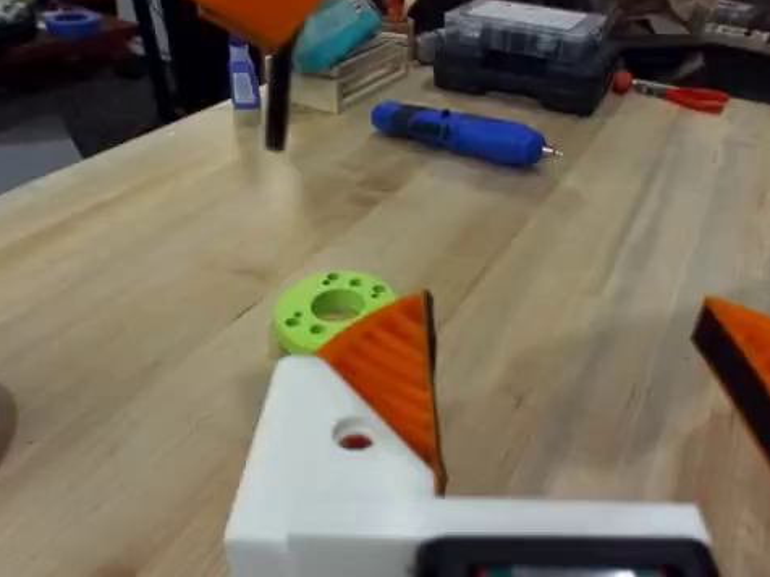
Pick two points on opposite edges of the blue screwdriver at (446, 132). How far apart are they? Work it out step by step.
Real size: about 22.1 cm
Edge pixels: (372, 120), (558, 152)
Apparent size = sqrt((558 - 372)^2 + (152 - 120)^2) = 189 px
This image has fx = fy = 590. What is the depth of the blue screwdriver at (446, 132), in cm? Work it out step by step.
Depth = focal length * real size / apparent size = 590 * 22.1 / 189 = 69.0 cm
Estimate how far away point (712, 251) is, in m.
0.54
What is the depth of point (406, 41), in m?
0.88
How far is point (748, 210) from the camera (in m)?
0.60
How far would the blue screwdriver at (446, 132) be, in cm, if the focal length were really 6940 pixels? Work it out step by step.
Depth = focal length * real size / apparent size = 6940 * 22.1 / 189 = 811.5 cm
